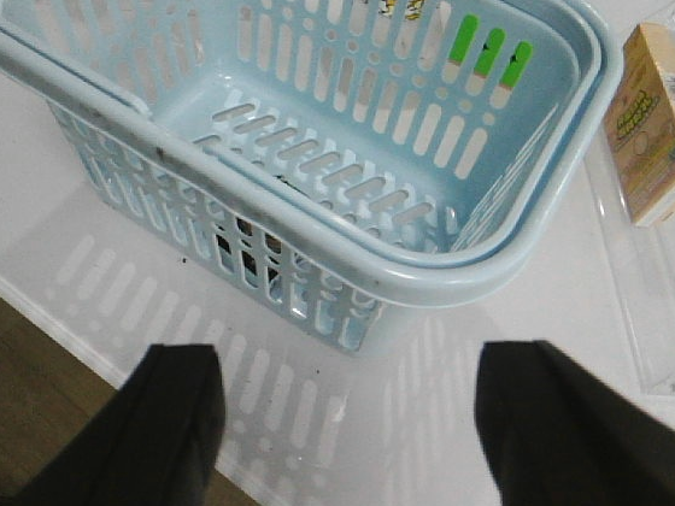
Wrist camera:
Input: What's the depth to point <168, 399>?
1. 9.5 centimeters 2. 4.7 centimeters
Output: 1. 9.5 centimeters
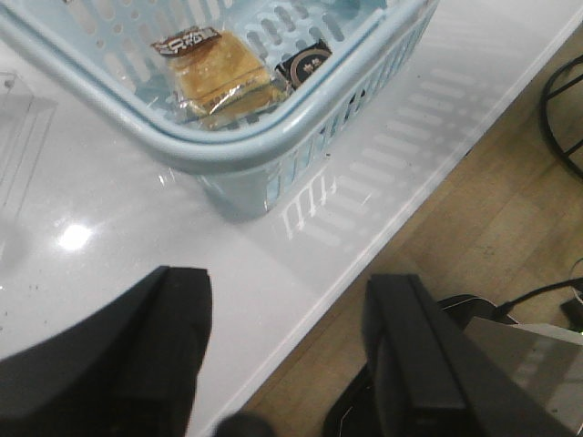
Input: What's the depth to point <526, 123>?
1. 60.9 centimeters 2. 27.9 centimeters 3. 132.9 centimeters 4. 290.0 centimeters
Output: 3. 132.9 centimeters
